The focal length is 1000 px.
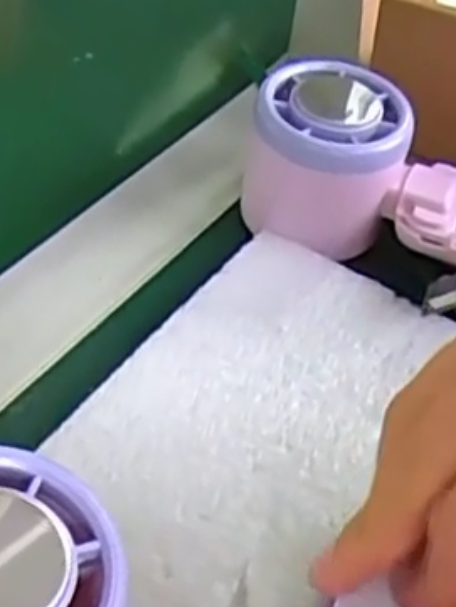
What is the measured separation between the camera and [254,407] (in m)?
0.309

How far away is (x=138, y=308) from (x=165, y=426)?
2.16 inches

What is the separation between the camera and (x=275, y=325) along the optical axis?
1.091 ft

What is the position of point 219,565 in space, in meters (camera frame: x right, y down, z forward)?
(-0.002, 0.069, 0.273)

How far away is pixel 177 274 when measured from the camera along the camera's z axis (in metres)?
0.353

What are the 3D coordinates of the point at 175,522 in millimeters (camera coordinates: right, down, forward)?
(-14, 59, 279)

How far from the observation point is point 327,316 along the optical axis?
0.336m

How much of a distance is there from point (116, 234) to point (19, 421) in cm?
8.3

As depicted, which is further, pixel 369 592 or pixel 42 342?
pixel 42 342

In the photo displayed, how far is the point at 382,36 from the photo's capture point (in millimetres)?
386

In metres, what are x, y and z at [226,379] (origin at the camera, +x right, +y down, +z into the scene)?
(-0.001, 0.023, 0.314)

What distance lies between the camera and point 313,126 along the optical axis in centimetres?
33.8

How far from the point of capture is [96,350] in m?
0.326

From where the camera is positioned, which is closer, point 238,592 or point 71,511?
point 71,511

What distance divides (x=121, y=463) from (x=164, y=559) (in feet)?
0.101

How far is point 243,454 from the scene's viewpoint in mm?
296

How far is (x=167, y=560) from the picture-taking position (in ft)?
0.891

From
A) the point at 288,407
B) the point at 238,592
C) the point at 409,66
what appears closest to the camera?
the point at 238,592

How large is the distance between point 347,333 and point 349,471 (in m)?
0.052

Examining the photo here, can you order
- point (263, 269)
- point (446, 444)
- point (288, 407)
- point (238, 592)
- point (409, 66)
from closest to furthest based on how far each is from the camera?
point (446, 444)
point (238, 592)
point (288, 407)
point (263, 269)
point (409, 66)

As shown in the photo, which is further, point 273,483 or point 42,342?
point 42,342

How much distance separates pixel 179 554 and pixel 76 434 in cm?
4.7
